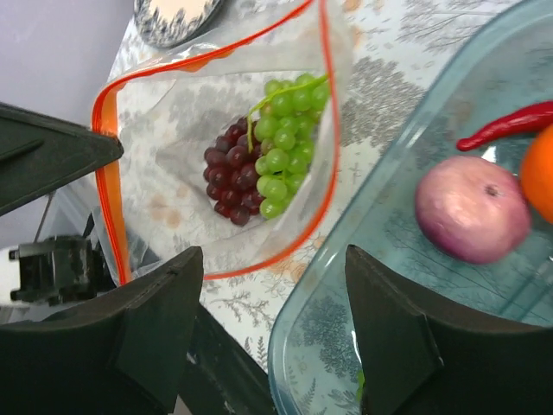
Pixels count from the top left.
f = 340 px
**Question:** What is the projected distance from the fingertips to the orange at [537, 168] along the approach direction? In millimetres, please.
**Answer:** ~68 mm

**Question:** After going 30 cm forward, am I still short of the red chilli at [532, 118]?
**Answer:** no

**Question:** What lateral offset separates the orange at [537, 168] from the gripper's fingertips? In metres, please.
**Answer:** right: 0.156 m

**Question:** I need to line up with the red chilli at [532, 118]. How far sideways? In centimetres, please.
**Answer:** right: 18.1 cm

